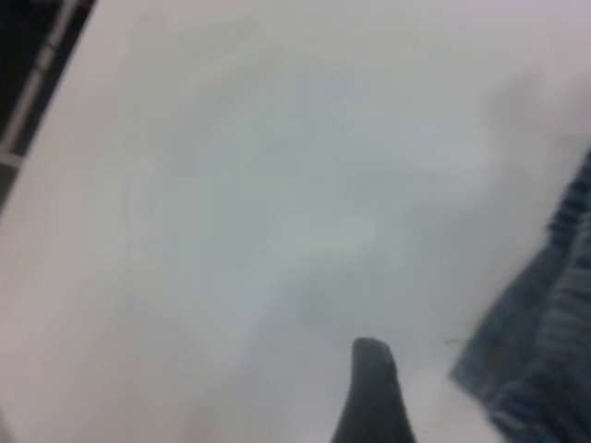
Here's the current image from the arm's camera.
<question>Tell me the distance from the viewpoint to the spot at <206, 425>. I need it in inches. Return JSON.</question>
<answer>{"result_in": 14.3}</answer>
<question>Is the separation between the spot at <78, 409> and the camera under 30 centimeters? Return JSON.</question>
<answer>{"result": false}</answer>
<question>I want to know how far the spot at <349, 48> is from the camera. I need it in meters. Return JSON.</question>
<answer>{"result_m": 0.360}</answer>
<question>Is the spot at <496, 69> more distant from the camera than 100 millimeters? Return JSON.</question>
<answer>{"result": true}</answer>
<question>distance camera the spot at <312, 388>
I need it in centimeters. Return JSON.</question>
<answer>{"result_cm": 31.9}</answer>
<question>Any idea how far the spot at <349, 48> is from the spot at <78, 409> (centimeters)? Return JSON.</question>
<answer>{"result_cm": 34.4}</answer>
